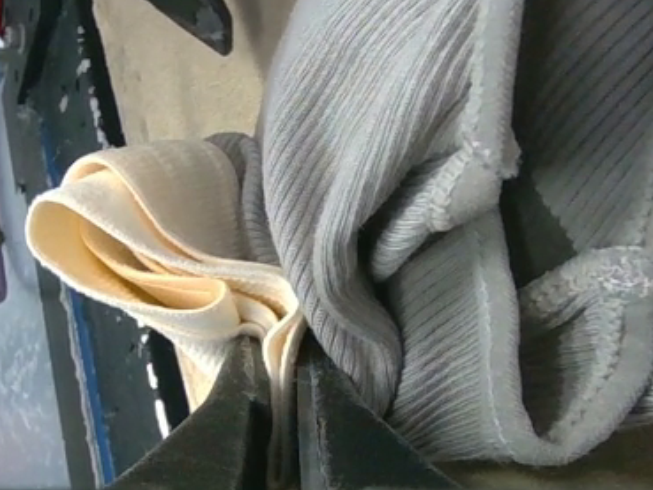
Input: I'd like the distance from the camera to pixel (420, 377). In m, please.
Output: 0.107 m or so.
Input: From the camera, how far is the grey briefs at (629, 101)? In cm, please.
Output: Roughly 8.6 cm.
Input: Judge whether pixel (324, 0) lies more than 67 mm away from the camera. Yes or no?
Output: yes
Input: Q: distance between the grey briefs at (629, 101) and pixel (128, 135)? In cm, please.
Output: That's roughly 20.8 cm.
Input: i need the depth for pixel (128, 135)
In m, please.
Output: About 0.266 m.
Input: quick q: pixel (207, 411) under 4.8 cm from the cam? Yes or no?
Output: no
